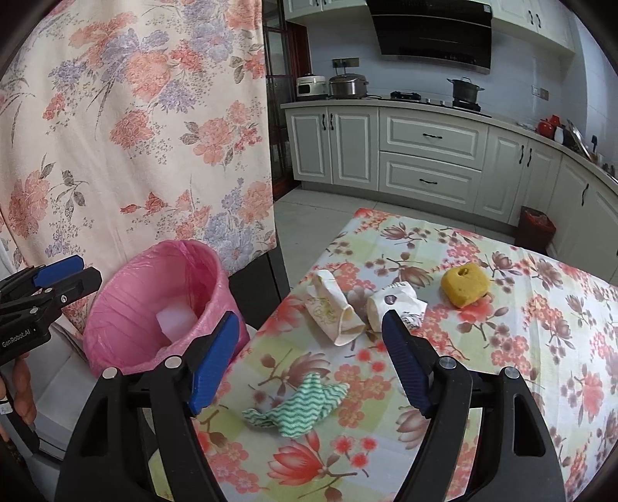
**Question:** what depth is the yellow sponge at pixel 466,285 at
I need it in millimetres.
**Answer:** 271 mm from the camera.

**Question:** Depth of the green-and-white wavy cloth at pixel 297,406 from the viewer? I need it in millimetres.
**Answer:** Estimated at 186 mm.

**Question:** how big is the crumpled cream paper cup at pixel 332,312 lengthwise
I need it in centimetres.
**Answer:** 9.2 cm.

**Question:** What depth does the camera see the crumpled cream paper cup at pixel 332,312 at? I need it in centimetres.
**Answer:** Close to 26.5 cm.

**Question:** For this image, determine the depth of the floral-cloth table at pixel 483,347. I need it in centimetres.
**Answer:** The camera is 22.5 cm from the floral-cloth table at pixel 483,347.

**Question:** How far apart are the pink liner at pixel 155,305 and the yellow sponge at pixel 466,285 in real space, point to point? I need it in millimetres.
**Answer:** Close to 514 mm.

